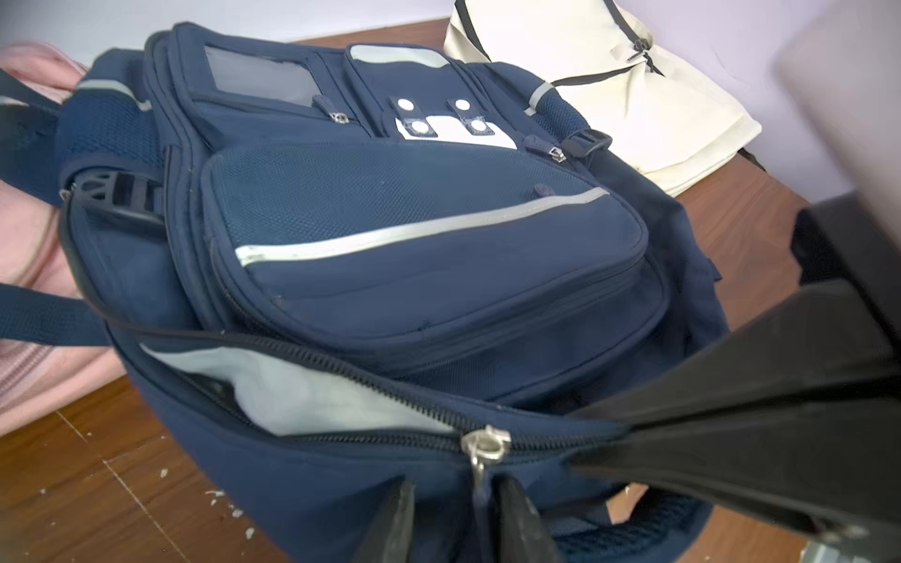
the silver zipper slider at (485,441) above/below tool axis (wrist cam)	Up: 1.7 cm
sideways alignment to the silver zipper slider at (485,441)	Right: 1.0 cm
